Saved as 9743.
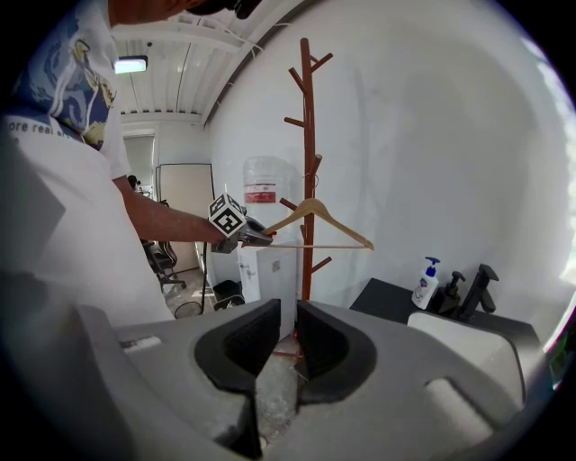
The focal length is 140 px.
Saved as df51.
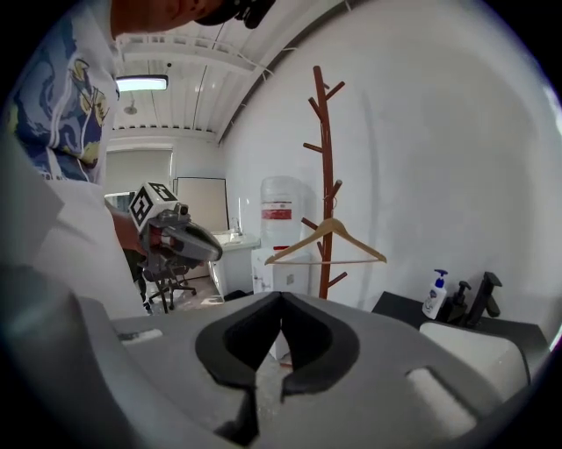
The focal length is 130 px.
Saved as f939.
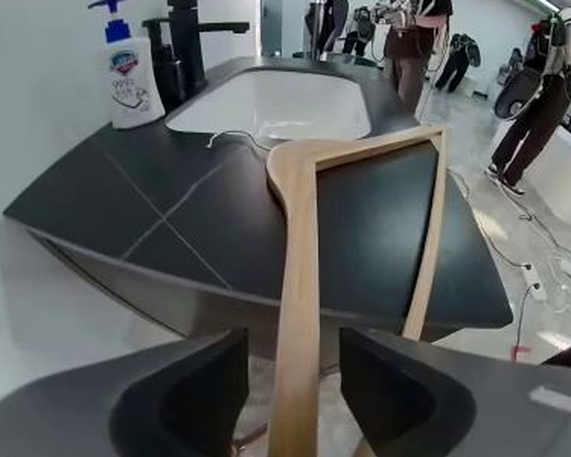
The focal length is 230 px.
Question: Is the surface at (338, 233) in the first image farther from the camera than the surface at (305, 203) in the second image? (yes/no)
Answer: no

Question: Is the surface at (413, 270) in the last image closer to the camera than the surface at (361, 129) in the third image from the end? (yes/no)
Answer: yes

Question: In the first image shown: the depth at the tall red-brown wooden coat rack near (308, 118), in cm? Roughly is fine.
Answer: about 34 cm

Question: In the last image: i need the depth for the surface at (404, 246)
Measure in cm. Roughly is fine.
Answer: about 15 cm

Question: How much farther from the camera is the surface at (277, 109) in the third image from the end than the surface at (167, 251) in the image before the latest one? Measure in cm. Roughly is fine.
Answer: 56 cm

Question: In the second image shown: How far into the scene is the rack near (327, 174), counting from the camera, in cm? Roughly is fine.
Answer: about 41 cm

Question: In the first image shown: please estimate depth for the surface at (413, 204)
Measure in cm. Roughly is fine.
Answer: about 37 cm

